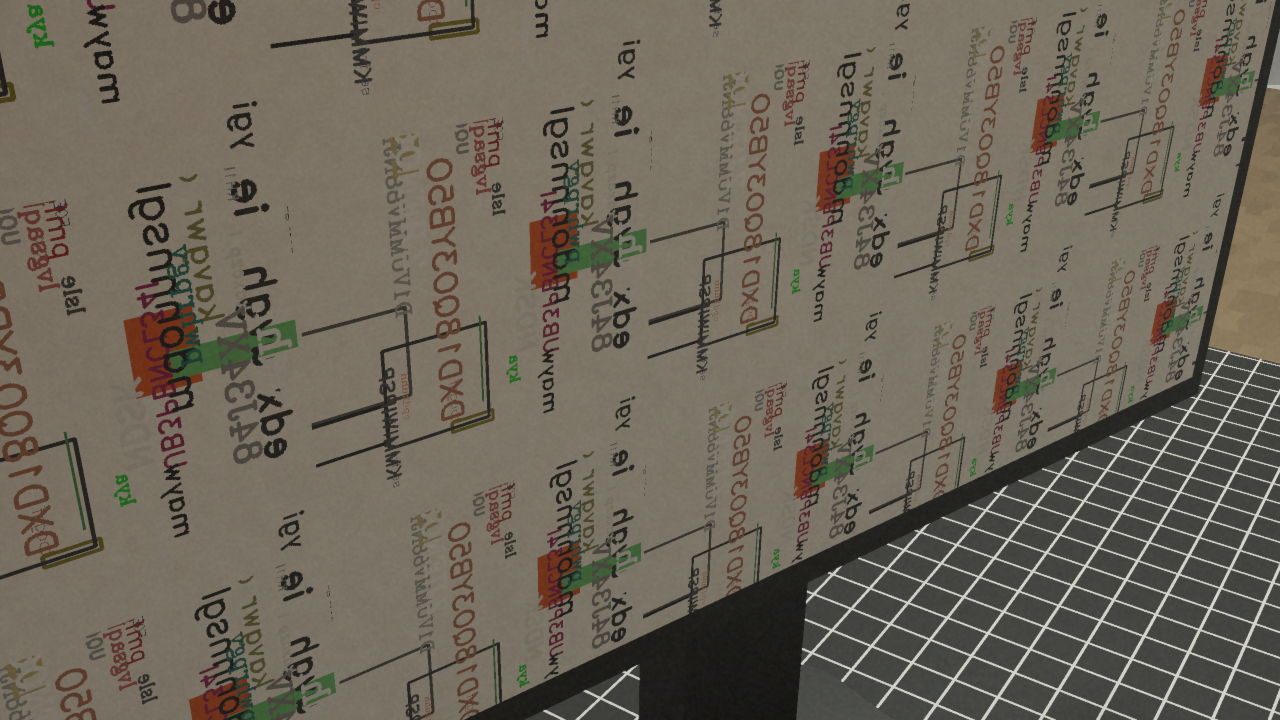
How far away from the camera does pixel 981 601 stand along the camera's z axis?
67.4 centimetres

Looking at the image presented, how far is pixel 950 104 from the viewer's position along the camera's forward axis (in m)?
0.407

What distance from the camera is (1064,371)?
50.6 centimetres

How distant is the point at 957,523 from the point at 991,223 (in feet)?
1.084

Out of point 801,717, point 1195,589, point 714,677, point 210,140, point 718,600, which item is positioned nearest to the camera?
point 210,140

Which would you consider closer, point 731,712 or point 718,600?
point 718,600

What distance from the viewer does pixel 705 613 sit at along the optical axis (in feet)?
1.394

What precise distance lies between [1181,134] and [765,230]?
0.685 feet

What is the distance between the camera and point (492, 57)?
0.302 m

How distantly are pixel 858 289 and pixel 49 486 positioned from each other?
0.783 feet

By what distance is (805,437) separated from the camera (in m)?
0.423

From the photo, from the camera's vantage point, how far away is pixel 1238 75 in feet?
1.658

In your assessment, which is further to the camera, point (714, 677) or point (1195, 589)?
point (1195, 589)

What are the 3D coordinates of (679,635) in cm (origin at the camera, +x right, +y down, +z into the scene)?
(1.2, 8.7, 42.1)

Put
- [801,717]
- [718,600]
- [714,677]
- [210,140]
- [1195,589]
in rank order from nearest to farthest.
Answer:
[210,140], [718,600], [714,677], [801,717], [1195,589]

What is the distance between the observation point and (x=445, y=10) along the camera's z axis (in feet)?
0.953

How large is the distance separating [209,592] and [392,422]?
57 mm

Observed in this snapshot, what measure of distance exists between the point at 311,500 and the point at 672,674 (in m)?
0.179

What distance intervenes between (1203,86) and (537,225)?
0.965 feet

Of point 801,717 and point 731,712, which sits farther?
point 801,717

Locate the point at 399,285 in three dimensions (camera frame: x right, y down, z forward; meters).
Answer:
(-0.056, -0.017, 0.309)

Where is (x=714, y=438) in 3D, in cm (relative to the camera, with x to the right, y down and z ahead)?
(2.2, 2.3, 39.6)

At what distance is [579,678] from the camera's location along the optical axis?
399 millimetres
